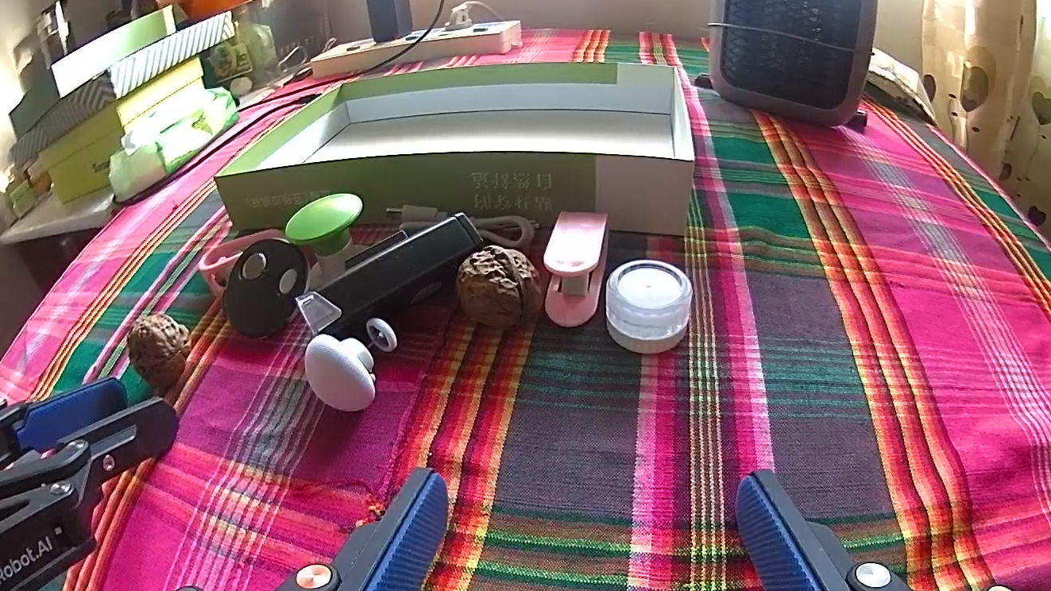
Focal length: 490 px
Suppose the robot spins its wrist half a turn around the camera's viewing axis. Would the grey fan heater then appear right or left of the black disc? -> Left
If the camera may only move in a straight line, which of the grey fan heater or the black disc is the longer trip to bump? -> The grey fan heater
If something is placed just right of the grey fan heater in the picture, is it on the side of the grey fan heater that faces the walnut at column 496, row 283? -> No
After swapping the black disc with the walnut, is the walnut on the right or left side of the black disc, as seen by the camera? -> Left
